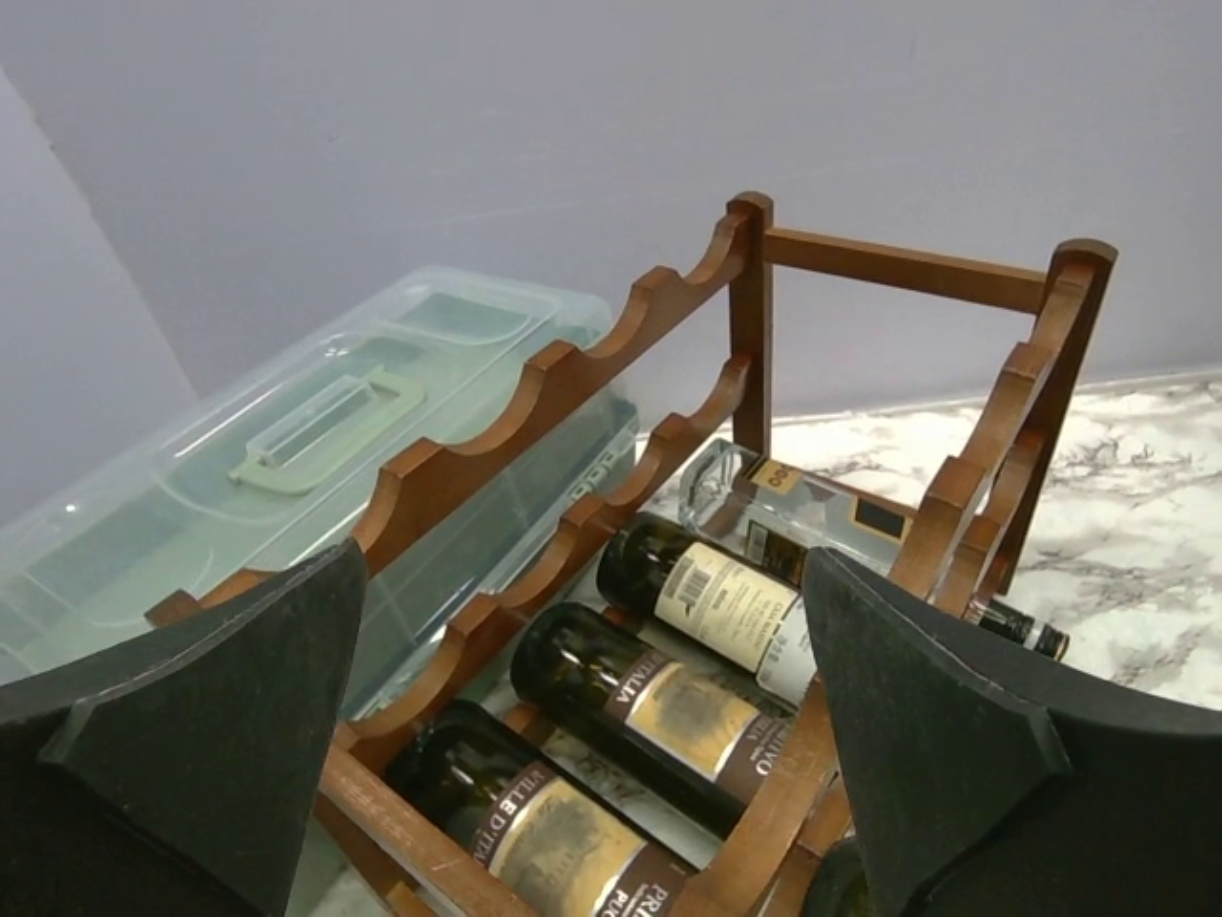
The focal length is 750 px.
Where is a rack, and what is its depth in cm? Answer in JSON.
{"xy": [961, 526], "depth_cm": 28.3}
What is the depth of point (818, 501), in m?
0.551
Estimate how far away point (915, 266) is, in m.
0.455
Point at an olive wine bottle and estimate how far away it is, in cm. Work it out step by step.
Location: (659, 572)
Opposite edges: (695, 639), (740, 559)
Size in pixels = sqrt((740 - 695)**2 + (639 - 559)**2) = 92 px
True size ~ 6.0 cm
Depth = focal length * true size / size in pixels = 750 * 6.0 / 92 = 48.9 cm
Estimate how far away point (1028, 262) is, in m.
0.667
